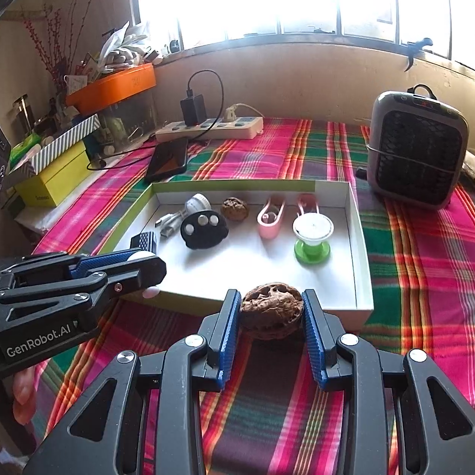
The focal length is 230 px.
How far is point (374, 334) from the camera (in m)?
0.152
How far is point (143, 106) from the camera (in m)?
0.519
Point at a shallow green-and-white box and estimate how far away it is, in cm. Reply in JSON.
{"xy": [197, 281], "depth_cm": 20.0}
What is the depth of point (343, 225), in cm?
23.3
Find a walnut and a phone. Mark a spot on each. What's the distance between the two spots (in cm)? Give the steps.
Walnut: at (271, 308), depth ≈ 10.0 cm
Phone: at (170, 157), depth ≈ 37.5 cm
Gap in the image plane ≈ 25.0 cm
Depth gap = 37.5 - 10.0 = 27.5 cm
Total distance = √(gap in the image plane² + depth gap²) = √(25.0² + 27.5²) = 37.2 cm
